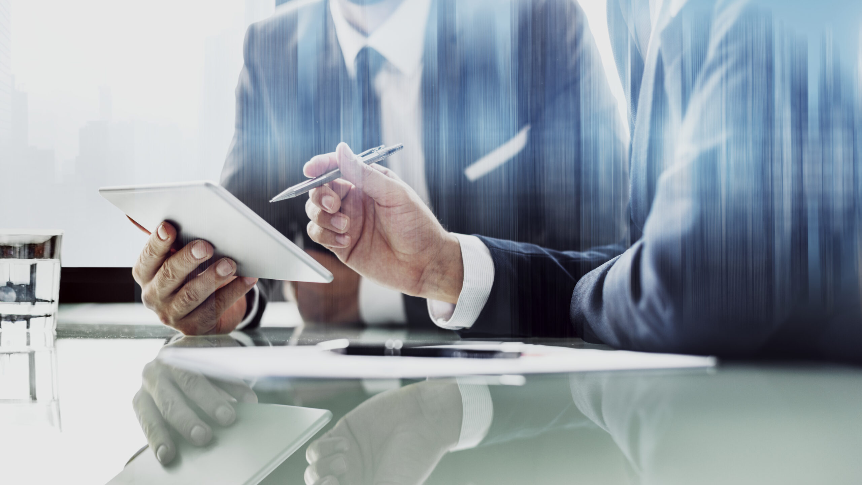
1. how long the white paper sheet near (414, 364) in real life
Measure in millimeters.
Probably 384mm.
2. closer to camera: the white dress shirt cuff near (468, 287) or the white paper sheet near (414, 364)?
The white paper sheet sits closer.
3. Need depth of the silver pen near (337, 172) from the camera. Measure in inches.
It's 17.8in away.
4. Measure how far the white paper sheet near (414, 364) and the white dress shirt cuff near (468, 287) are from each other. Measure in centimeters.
Around 13.6cm, point to point.
